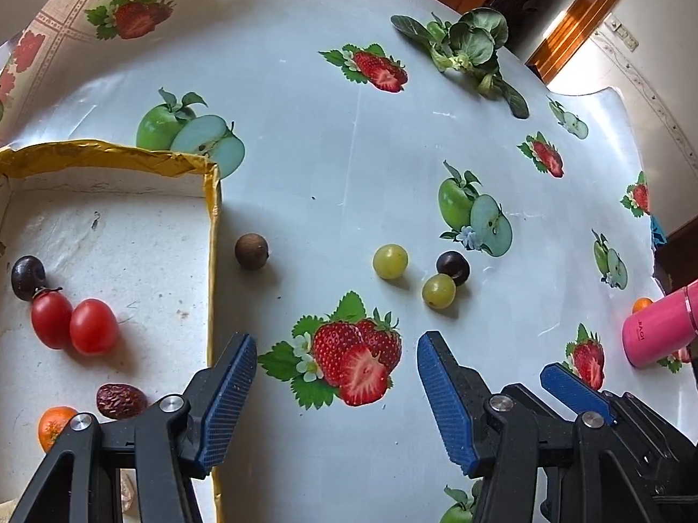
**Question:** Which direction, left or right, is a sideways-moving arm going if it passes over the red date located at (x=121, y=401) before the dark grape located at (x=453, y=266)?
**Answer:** right

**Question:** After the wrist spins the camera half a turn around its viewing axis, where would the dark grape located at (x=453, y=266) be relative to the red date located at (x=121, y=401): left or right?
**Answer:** left

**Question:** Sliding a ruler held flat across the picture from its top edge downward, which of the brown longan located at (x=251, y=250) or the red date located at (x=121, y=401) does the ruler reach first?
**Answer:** the brown longan

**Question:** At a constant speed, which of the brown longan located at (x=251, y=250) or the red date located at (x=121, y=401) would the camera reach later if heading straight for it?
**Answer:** the brown longan

